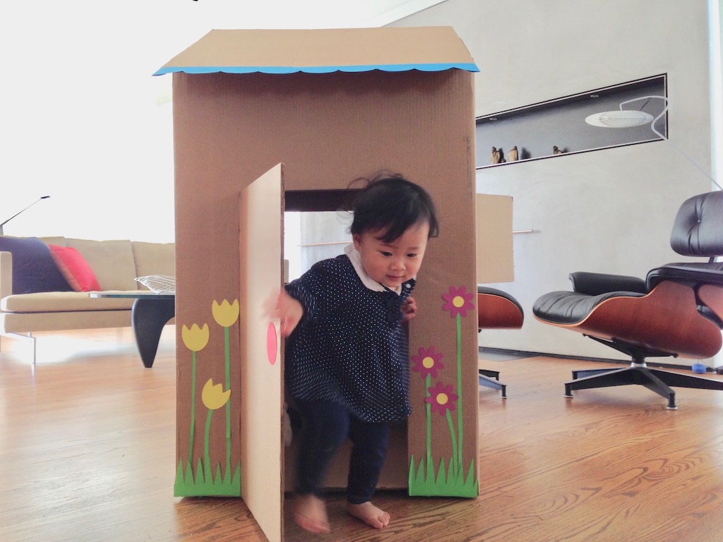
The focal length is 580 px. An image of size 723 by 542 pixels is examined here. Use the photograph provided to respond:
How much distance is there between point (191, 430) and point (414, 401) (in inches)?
17.2

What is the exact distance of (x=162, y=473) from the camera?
131 cm

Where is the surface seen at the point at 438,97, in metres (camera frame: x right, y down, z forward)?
(0.15, -0.34, 1.13)

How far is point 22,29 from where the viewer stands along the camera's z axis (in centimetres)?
497

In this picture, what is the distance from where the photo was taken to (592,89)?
132 inches

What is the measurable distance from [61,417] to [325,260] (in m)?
1.31

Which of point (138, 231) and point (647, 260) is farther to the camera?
point (138, 231)

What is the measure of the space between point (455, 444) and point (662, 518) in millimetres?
383

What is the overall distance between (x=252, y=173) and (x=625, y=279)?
2.01 m

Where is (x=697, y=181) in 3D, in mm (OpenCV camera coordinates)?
(1673, -449, 2910)

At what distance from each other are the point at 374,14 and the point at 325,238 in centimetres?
185

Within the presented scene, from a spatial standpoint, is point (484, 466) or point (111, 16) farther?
point (111, 16)

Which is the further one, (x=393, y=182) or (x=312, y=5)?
(x=312, y=5)

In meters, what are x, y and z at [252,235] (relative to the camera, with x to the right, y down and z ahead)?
(-0.19, -0.06, 1.04)

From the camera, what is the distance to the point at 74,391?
2.40 metres

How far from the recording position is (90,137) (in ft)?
22.5

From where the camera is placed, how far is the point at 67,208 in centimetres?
668

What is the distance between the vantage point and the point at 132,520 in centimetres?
104

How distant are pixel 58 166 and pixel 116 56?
5.50 ft

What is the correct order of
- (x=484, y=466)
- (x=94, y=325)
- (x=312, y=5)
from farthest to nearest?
(x=312, y=5) > (x=94, y=325) > (x=484, y=466)

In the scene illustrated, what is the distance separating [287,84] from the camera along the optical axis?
1.14 meters

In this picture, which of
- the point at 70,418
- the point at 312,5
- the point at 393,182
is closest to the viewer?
the point at 393,182

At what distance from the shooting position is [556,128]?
367 centimetres
